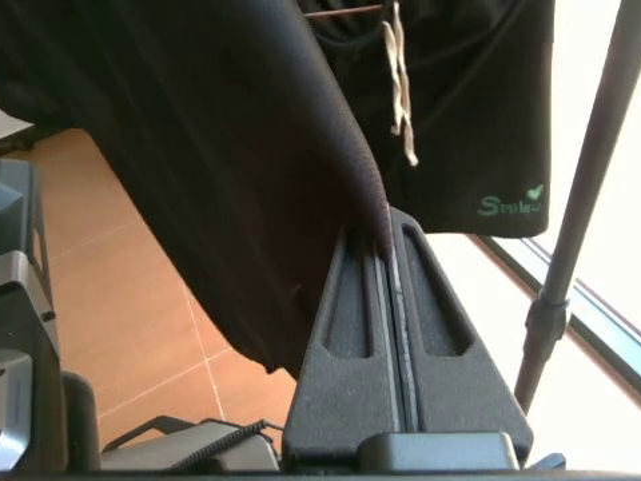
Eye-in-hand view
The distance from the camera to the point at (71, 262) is 1.894 meters.
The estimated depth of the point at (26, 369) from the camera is 0.417 meters.
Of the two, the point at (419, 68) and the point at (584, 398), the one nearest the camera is the point at (419, 68).
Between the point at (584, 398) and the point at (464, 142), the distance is 0.924 meters.
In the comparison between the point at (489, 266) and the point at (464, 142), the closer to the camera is the point at (464, 142).
